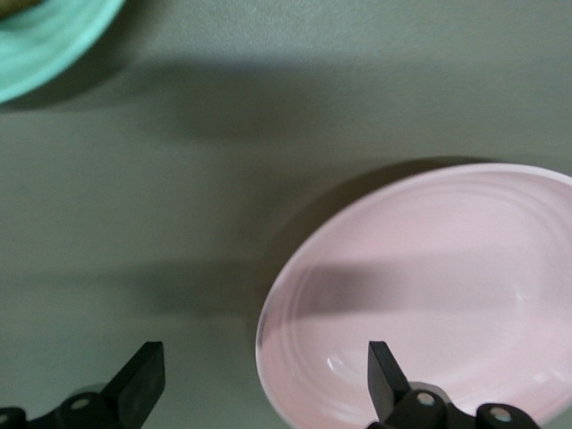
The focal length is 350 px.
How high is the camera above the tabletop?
16.0 centimetres
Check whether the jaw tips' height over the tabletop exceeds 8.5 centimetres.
no
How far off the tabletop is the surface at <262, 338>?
2.5 centimetres
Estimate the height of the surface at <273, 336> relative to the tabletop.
2.0 centimetres
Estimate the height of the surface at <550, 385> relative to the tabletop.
2.1 centimetres
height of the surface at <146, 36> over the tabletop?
0.0 centimetres
